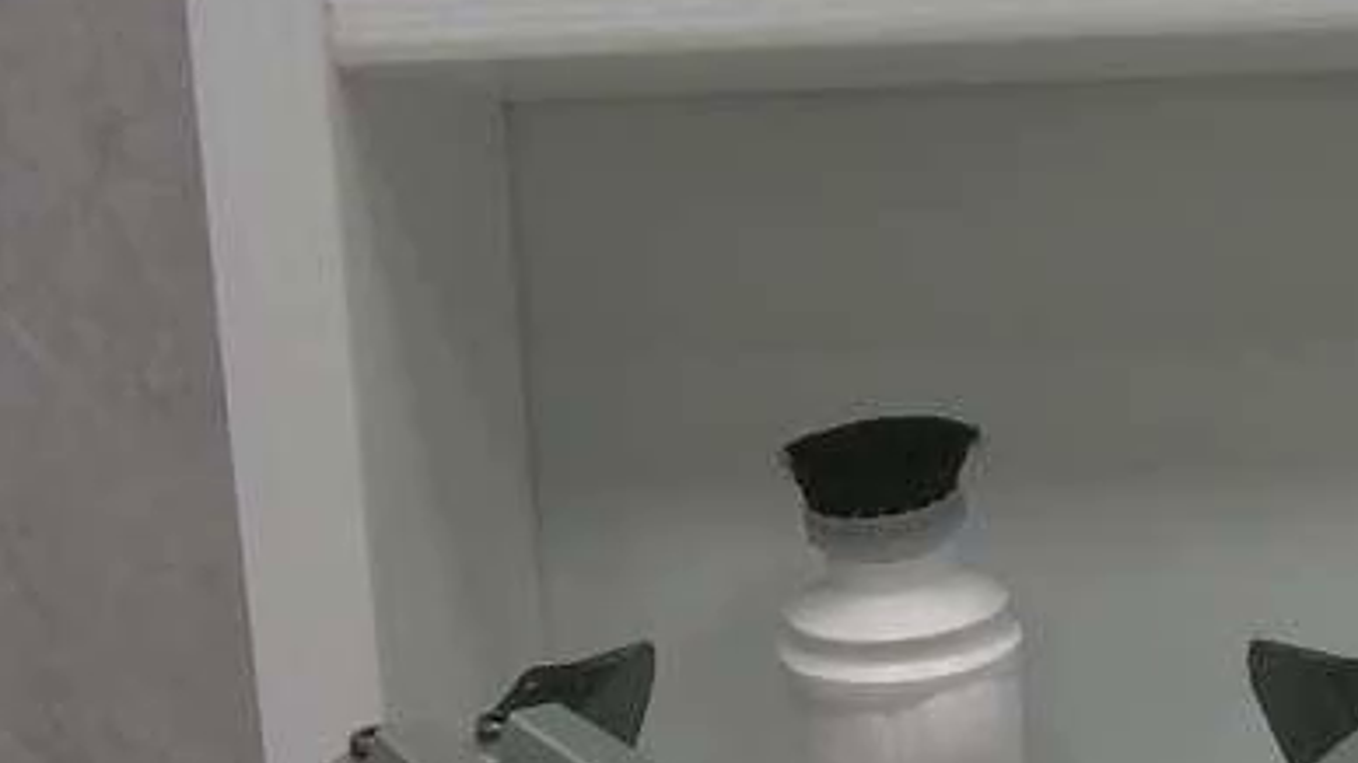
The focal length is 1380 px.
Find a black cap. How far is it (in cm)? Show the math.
Pixel: (890, 463)
Edge pixels: (801, 483), (972, 449)
Span in pixels = √((972 - 801)² + (483 - 449)²) = 174 px
Actual span ≈ 2.8 cm
Distance from the camera = focal length · actual span / span in pixels = 1380 · 2.8 / 174 = 22.2 cm
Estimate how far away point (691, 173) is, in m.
0.272
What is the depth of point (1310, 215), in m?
0.276
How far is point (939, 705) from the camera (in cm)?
20.8
